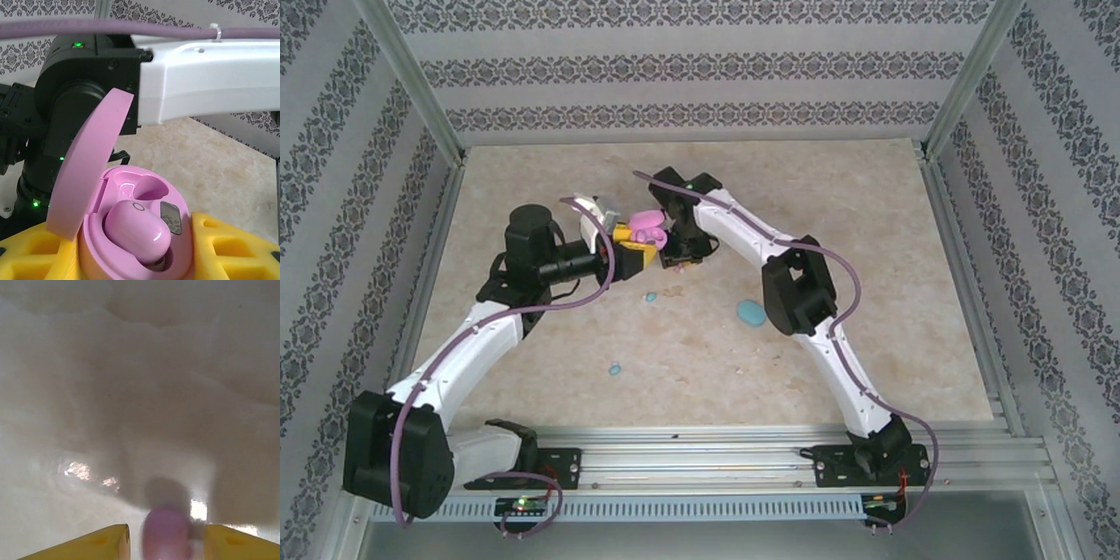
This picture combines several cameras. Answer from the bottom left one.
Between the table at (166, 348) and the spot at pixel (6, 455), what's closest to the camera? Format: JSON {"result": "table at (166, 348)"}
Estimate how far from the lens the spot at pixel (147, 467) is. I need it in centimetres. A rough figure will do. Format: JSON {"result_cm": 10}
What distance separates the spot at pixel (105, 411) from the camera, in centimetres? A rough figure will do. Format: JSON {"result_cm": 9}
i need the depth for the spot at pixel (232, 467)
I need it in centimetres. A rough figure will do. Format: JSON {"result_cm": 9}
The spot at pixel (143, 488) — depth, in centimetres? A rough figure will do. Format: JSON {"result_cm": 10}
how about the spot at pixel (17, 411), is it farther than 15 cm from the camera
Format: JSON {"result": false}
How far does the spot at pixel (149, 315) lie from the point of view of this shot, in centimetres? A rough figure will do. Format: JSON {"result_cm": 8}
